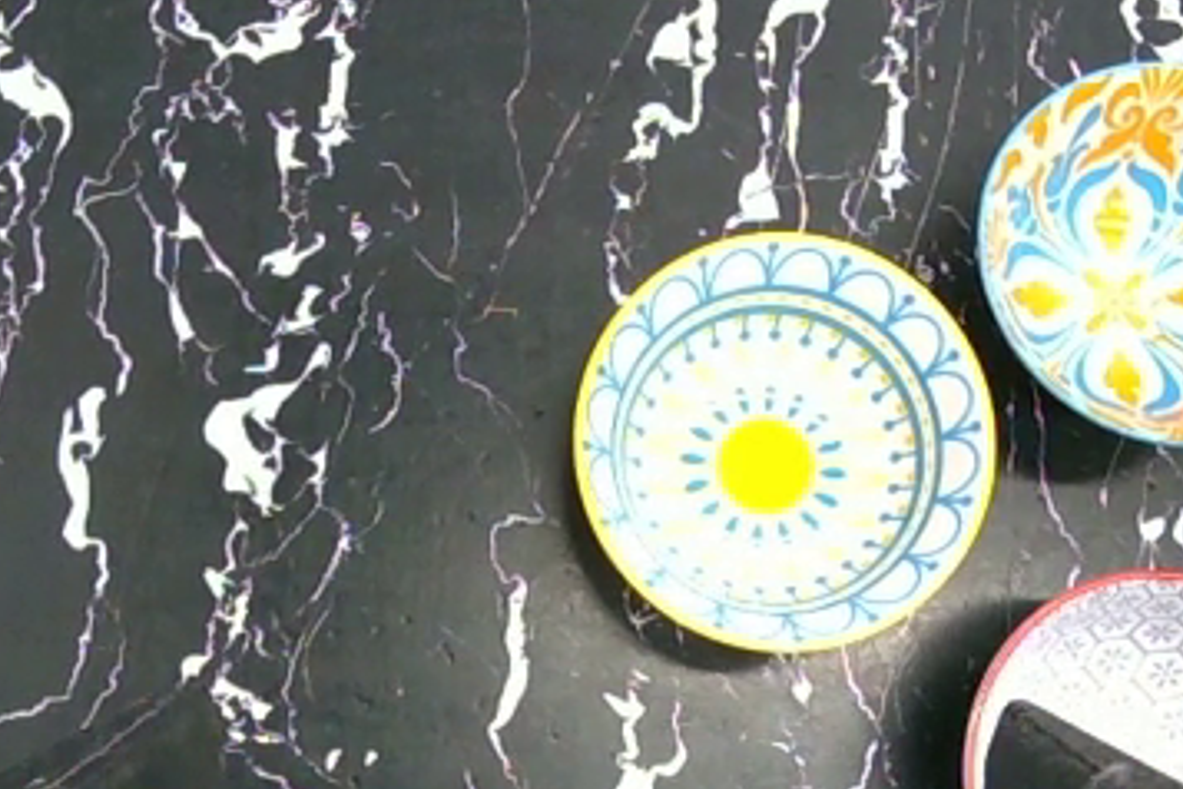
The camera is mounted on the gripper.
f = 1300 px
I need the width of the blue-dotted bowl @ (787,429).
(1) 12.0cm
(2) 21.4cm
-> 1
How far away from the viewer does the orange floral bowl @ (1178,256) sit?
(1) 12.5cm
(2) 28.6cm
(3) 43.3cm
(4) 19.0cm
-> 3
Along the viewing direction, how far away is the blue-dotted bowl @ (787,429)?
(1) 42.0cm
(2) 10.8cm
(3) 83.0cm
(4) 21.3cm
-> 1
